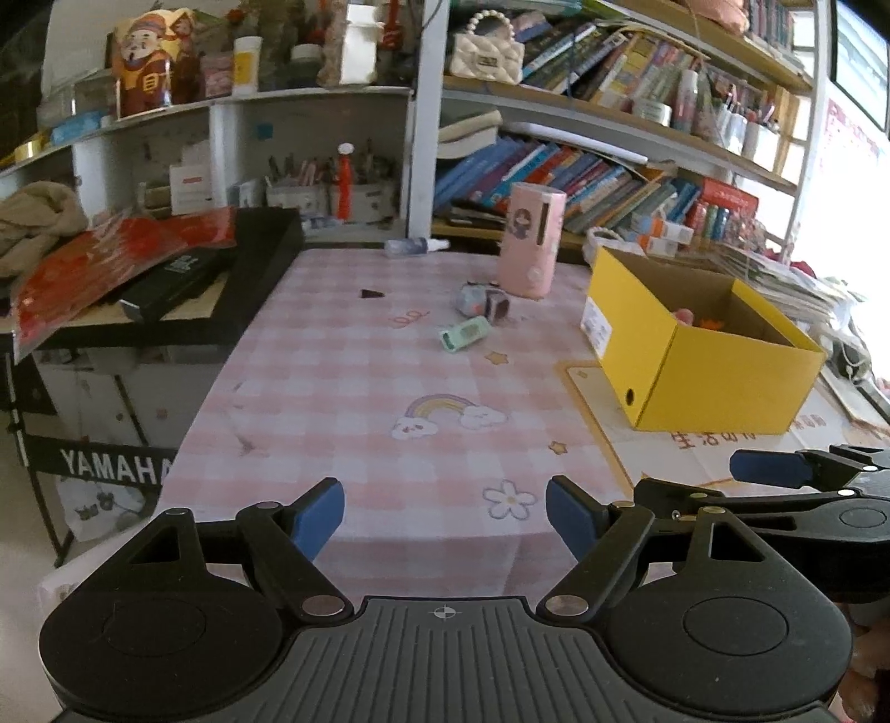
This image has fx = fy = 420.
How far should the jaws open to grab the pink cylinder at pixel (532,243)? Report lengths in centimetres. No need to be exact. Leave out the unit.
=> 8
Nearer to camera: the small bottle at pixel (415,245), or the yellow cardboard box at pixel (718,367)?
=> yellow cardboard box
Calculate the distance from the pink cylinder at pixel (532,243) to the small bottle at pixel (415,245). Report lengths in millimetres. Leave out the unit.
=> 228
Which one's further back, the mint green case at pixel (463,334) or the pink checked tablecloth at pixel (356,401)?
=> mint green case
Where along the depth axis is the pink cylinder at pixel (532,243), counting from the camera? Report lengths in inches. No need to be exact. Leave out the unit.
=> 22
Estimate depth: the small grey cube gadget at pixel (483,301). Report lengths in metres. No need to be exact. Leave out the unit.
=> 0.52
